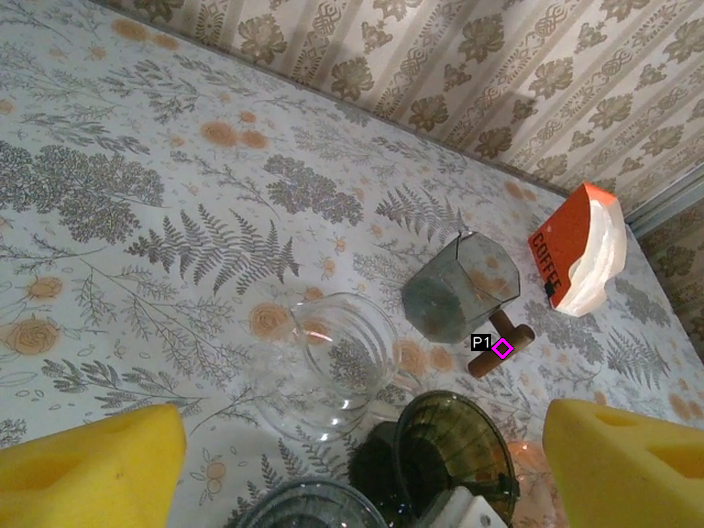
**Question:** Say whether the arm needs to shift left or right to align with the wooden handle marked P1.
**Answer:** Right.

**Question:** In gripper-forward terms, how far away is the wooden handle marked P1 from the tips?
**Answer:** 269 mm.

